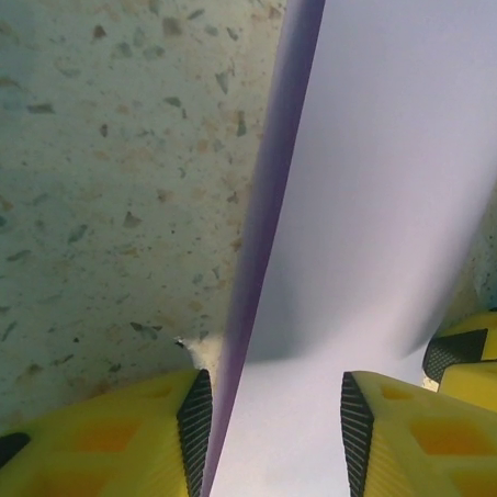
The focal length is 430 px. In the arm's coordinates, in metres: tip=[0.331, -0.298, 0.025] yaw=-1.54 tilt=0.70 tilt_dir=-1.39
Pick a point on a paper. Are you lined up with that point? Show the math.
Paper: pixel (429, 56)
Going straight down, the gripper lands at: (242, 362)
Error right in the picture ~ 0.060 m
Error up in the picture ~ 0.068 m
Picture right, in the arm's axes = (cos(yaw), sin(yaw)) = (cos(-1.54), sin(-1.54)) = (0.031, -1.000)
Picture up, in the arm's axes = (-sin(yaw), cos(yaw)) = (1.000, 0.031)
Move = error right * picture right + error up * picture up = 0.060 * (0.031, -1.000) + 0.068 * (1.000, 0.031) = (0.070, -0.058) m
New position = tip + move = (0.331, -0.298) + (0.070, -0.058) = (0.401, -0.356) m
Length of the move = sqrt(0.070**2 + (-0.058)**2) = 0.091 m
Lined up (within 0.02 m)? 0.091 >= 0.02, so no
